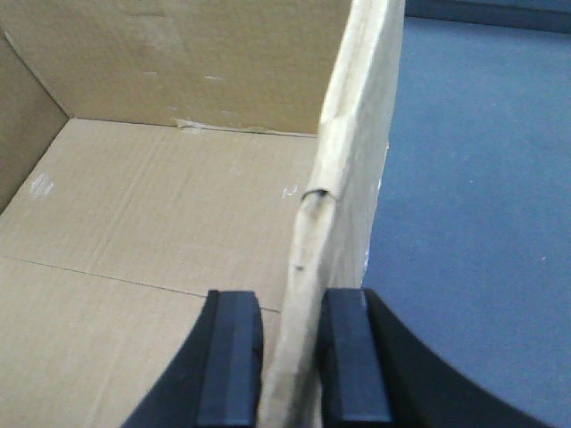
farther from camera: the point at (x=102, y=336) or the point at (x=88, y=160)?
The point at (x=88, y=160).
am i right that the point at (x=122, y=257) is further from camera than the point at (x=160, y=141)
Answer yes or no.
No.
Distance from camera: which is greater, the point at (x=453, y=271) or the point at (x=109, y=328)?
The point at (x=453, y=271).
